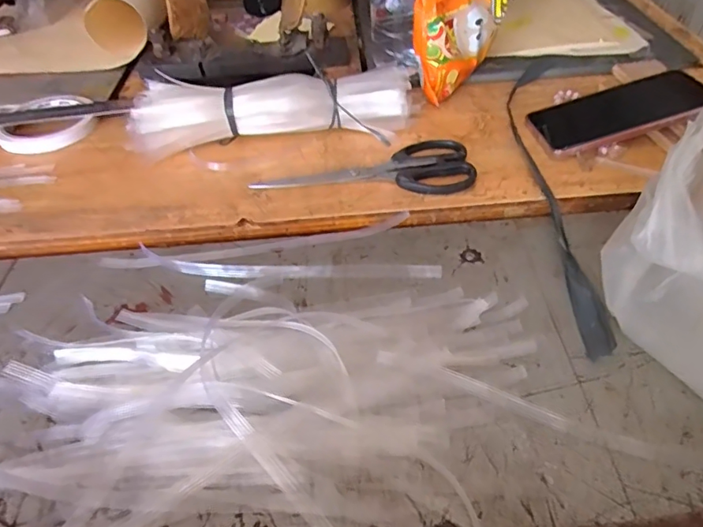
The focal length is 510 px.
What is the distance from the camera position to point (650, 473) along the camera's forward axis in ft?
0.911

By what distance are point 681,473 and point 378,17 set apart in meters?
0.515

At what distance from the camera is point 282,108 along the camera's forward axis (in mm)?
500

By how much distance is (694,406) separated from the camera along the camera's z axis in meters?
0.302

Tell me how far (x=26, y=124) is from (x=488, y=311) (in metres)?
0.503

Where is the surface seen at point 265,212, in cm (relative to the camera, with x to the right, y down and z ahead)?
(-7.2, -4.3, 44.1)

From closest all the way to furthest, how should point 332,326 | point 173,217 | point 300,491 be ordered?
point 300,491 < point 332,326 < point 173,217

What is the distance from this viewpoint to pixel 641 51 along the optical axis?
605 millimetres

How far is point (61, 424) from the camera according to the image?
12.68 inches

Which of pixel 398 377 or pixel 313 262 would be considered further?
pixel 313 262

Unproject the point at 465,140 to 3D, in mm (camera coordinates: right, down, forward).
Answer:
(112, -121, 496)

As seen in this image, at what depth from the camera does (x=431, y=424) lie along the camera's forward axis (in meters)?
0.304

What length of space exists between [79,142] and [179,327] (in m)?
0.281

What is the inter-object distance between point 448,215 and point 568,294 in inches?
4.77

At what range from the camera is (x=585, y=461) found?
286 mm

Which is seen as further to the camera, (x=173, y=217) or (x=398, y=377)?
(x=173, y=217)

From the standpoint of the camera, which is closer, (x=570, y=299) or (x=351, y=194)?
(x=570, y=299)

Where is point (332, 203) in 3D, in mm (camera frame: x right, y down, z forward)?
(-16, -51, 442)

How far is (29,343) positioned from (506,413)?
0.327 meters

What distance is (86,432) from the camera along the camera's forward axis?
30.7cm

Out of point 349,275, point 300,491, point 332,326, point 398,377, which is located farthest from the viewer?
point 349,275

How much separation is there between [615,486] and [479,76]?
1.501 feet

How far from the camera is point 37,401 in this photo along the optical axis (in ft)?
1.089
